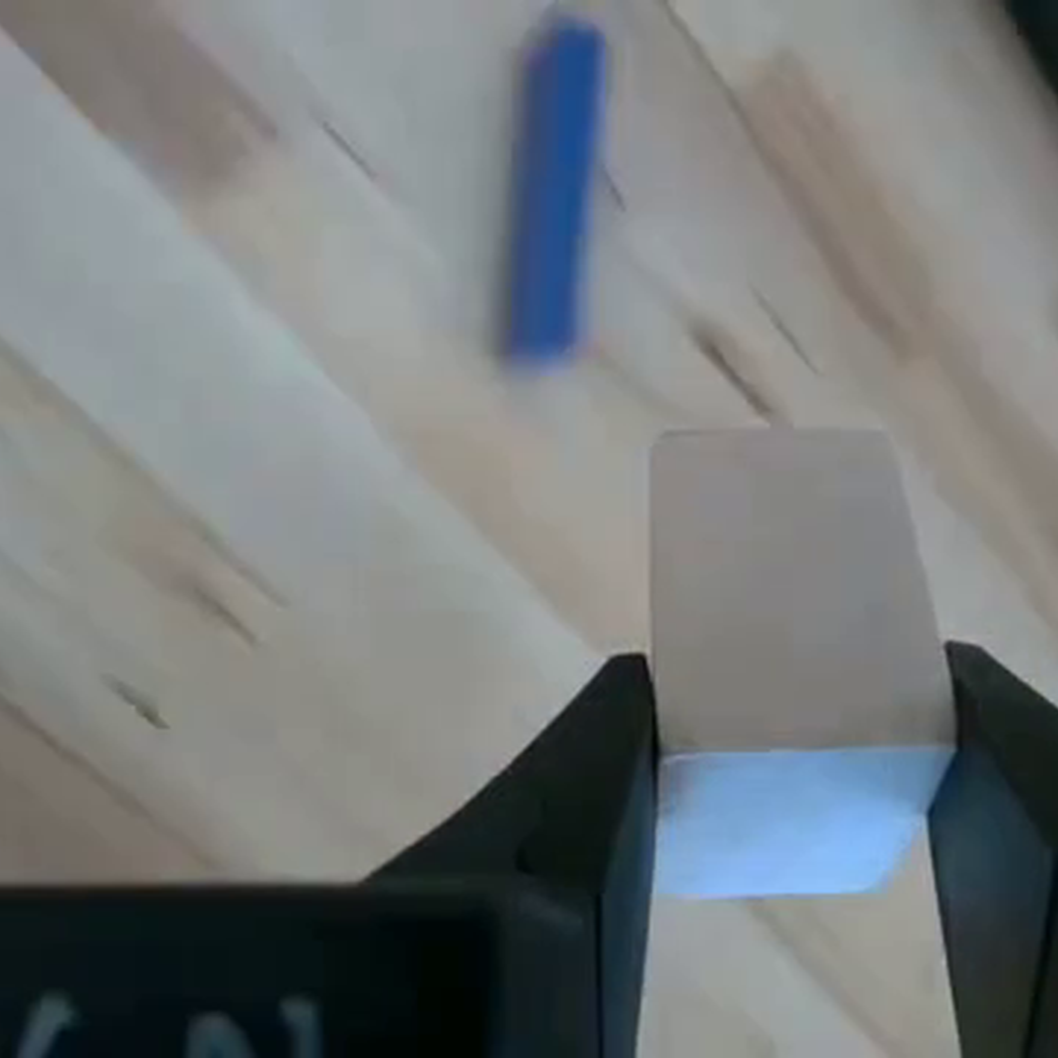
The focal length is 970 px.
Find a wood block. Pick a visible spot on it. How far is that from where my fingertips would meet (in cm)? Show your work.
Where the fingertips would meet: pixel (760, 699), depth ~ 10.9 cm
Wood block: pixel (800, 659), depth ~ 9.3 cm
Ahead = object depth - fingertip depth = 9.3 - 10.9 = -1.6 cm
Right of the fingertips ~ 0.2 cm
Down from the fingertips ~ -0.7 cm
Distance = sqrt(ahead**2 + right**2 + down**2) = sqrt((-1.6)**2 + 0.2**2 + (-0.7)**2) = 1.8 cm
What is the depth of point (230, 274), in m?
0.208
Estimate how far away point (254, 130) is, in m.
0.208
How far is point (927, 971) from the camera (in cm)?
8.2
